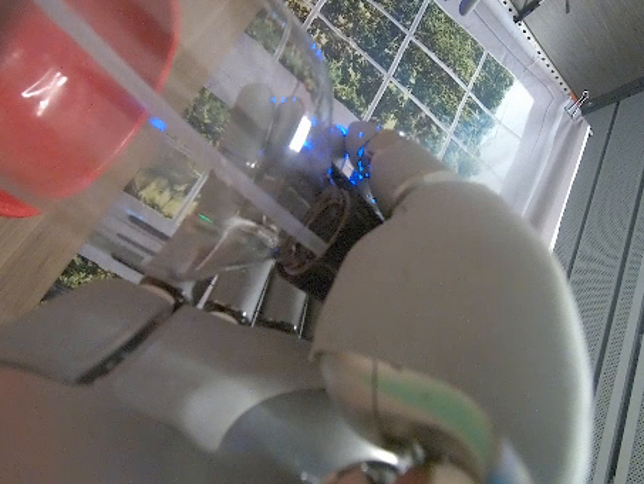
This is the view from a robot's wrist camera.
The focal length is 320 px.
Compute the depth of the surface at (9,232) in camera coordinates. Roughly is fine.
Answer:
approximately 30cm
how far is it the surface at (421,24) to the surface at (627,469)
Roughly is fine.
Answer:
approximately 138cm
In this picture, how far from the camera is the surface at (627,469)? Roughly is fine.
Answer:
approximately 98cm
